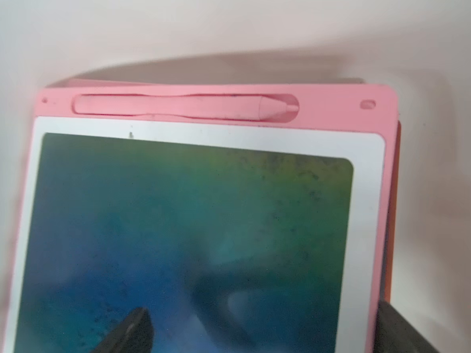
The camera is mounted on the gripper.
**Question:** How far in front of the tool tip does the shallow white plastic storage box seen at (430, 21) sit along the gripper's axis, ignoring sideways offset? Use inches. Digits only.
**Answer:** 1.5

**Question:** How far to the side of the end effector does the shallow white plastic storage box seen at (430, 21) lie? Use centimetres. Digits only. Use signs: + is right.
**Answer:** 6.7

